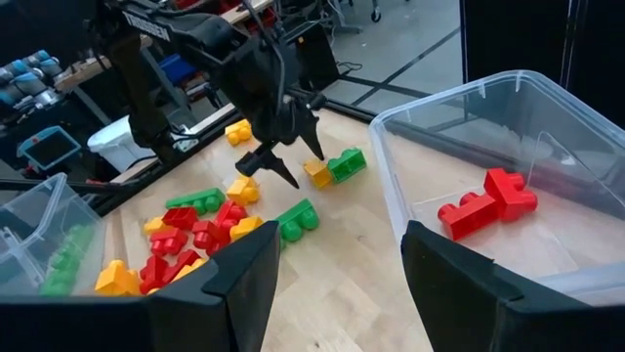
Q1. In gripper-forward terms, how far away is the yellow block at (x=318, y=174) from the tips (millimeters)? Just the number.
A1. 423

Q2. Work out how far left or right the yellow block at (x=318, y=174) is from the claw. I need it in millimeters. Just the number. Count right as positive.
A2. -2

